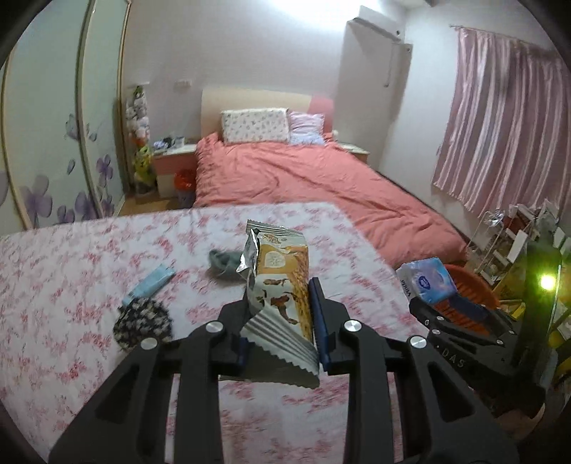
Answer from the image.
camera range to the surface at column 178, row 129 ... 1.84 m
line length the surface at column 199, row 164 to the surface at column 412, row 182 ... 2.59 m
the surface at column 199, row 164 depth ... 1.47 m
greater camera distance (the surface at column 309, row 125, the surface at column 322, row 187) ... the surface at column 309, row 125
depth to the surface at column 386, row 76 ... 2.17 m
depth order the surface at column 177, row 241 vs the surface at column 412, row 182 - farther ... the surface at column 412, row 182
